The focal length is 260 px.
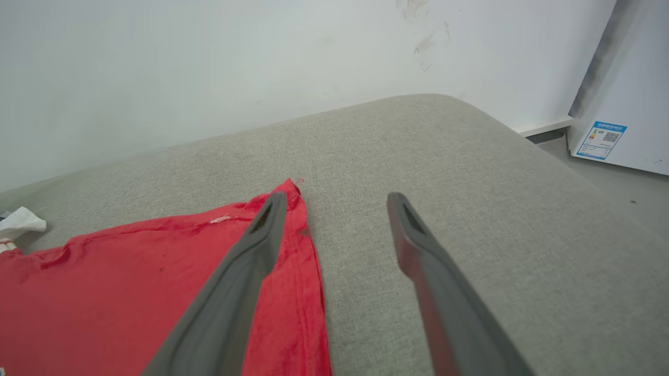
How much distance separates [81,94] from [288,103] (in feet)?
1.29

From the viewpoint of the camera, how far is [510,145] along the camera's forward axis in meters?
0.28

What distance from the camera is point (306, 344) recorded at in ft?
0.50

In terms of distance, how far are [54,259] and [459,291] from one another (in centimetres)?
32.8

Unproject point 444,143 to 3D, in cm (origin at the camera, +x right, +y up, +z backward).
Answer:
(12.8, 4.9, -29.2)

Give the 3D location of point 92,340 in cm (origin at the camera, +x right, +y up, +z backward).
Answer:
(-16.6, -10.8, -16.8)

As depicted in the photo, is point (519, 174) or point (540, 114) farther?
point (540, 114)

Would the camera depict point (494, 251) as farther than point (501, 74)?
No

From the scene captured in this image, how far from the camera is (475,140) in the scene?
0.29 m

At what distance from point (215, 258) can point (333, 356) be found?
0.377ft

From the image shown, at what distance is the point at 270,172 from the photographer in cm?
28.6

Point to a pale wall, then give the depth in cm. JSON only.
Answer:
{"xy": [209, 63], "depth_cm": 48.7}

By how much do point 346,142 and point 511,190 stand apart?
0.18 meters

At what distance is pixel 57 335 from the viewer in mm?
174

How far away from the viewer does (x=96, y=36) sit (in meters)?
0.42

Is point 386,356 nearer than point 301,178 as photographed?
Yes

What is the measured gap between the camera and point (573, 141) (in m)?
0.79

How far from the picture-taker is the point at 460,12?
20.52 inches
